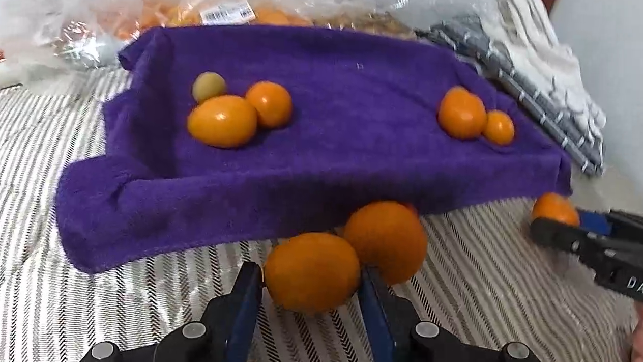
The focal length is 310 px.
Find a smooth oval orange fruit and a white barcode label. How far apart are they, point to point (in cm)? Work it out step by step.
Smooth oval orange fruit: at (313, 270), depth ≈ 10.5 cm
White barcode label: at (228, 13), depth ≈ 30.0 cm
Offset in the image plane ≈ 24.2 cm
Depth offset = 30.0 − 10.5 = 19.5 cm
Total distance = √(offset in the image plane² + depth offset²) = √(24.2² + 19.5²) = 31.1 cm
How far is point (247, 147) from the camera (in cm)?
18.9
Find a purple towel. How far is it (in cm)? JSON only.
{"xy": [363, 137], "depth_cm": 21.9}
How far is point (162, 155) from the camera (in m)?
0.16
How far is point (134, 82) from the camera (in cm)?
16.8
